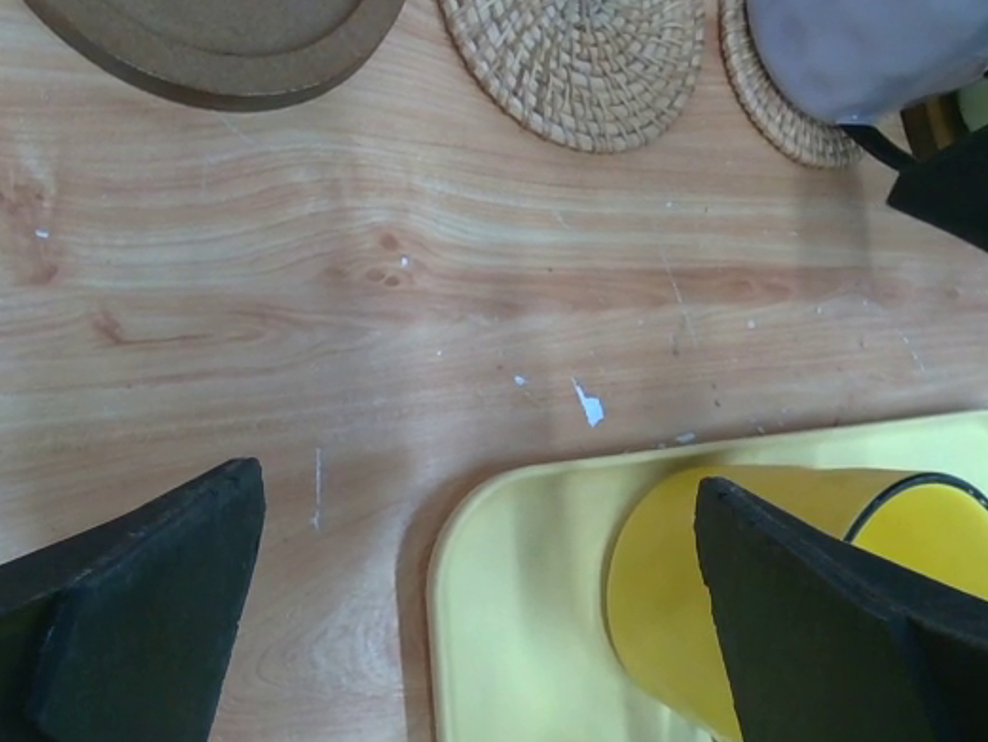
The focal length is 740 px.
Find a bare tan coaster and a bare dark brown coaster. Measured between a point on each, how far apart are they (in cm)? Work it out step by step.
Bare tan coaster: at (569, 29), depth ≈ 24.0 cm
Bare dark brown coaster: at (203, 10), depth ≈ 18.4 cm
Gap in the image plane ≈ 10.1 cm
Depth gap = 24.0 − 18.4 = 5.6 cm
Straight-line distance = √(gap in the image plane² + depth gap²) = √(10.1² + 5.6²) = 11.5 cm
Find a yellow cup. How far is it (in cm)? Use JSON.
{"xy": [666, 589], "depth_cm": 21.4}
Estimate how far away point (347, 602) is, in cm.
20.4
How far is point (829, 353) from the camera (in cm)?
29.9
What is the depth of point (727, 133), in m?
0.278
